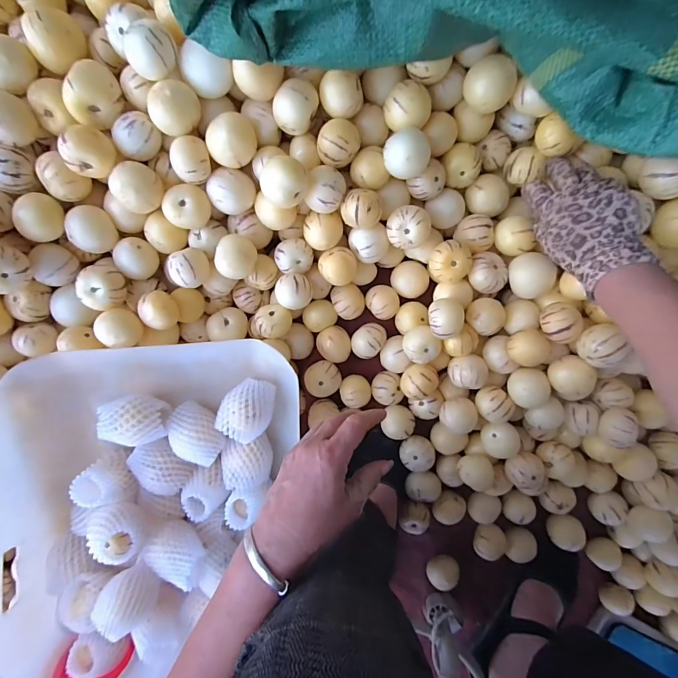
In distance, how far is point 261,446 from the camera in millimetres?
492

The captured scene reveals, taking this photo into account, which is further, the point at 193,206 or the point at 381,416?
the point at 193,206

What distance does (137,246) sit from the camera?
0.455 m

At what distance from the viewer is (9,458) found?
0.446 metres

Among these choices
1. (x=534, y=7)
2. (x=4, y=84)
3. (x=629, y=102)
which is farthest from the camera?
(x=4, y=84)

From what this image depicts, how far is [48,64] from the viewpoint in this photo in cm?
39.8

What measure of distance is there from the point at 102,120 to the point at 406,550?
0.689 m

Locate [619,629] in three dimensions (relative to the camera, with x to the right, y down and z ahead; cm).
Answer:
(40.4, 41.8, 54.1)

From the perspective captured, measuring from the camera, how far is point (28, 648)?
46.3 centimetres

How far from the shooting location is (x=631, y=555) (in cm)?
54.8

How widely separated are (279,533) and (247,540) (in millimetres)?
29

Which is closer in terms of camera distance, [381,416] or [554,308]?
[381,416]

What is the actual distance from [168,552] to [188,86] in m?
0.539

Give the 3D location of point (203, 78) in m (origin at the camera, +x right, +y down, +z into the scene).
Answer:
(-0.140, -0.270, 0.389)

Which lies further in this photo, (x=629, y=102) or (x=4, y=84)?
(x=4, y=84)

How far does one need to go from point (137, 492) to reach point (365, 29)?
587 mm

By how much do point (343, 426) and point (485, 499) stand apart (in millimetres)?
340

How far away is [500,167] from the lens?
1.523 feet

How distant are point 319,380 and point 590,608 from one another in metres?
0.528

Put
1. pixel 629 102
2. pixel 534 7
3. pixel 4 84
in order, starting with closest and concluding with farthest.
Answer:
pixel 534 7, pixel 629 102, pixel 4 84

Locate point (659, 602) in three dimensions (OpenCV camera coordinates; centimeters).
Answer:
(45.5, 37.4, 53.5)

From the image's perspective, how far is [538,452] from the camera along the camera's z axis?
510mm

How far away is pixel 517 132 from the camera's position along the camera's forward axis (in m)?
0.451
